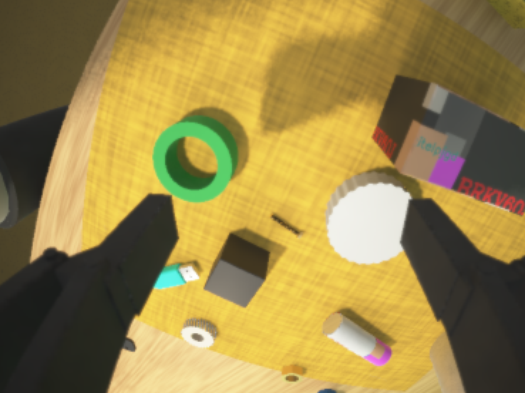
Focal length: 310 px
Q: Up-down offset from the TCP line to the battery, per the wrist camera?
[A] down by 14.8 cm
[B] up by 14.8 cm
A: A
Q: Sideways, where's the cap @ [367, 218] compared to the fingertips?
[A] right by 4.5 cm
[B] left by 4.5 cm
A: A
Q: What offset, measured in the gripper's frame, separates the fingertips from the box @ [460, 145]?
[A] right by 7.2 cm / up by 2.2 cm / forward by 2.1 cm
[B] left by 7.2 cm / up by 2.2 cm / forward by 2.1 cm
[C] right by 7.2 cm / down by 2.2 cm / forward by 2.1 cm
[D] left by 7.2 cm / down by 2.2 cm / forward by 2.1 cm
A: A
